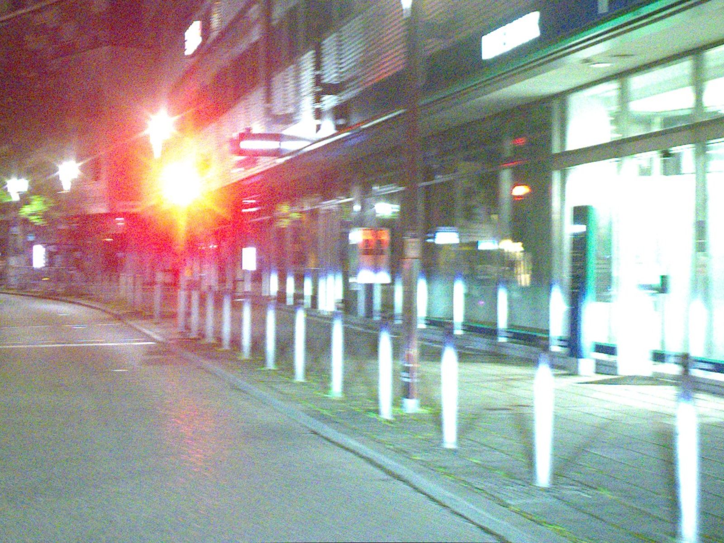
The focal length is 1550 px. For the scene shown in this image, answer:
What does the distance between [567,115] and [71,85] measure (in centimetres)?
5613

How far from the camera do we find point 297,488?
1011 cm

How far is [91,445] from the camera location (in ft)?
40.9

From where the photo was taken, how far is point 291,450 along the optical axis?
1212 cm

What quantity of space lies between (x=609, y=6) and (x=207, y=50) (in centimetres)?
3172

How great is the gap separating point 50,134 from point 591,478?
6627 centimetres

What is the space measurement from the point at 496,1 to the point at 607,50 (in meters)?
3.38

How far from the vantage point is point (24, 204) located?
7316 cm

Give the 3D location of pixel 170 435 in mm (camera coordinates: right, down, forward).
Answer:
(-1614, 1372, 13100)

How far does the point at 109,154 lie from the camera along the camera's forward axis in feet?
241

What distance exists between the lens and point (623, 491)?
364 inches

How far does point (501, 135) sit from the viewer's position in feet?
83.3

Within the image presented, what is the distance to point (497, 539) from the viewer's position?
827 centimetres

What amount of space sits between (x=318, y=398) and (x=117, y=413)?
1.97 metres

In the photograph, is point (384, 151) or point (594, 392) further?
point (384, 151)

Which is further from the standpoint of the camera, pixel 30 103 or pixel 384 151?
pixel 30 103

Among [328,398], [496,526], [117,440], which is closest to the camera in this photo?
[496,526]

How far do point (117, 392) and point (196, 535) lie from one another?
9004mm

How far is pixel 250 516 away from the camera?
29.7ft

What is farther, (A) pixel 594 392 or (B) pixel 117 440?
(A) pixel 594 392

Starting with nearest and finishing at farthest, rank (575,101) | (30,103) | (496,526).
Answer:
(496,526), (575,101), (30,103)

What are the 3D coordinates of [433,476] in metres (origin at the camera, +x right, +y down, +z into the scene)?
(0.46, 1.31, 9.99)

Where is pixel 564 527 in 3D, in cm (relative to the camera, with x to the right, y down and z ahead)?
(106, 134, 813)
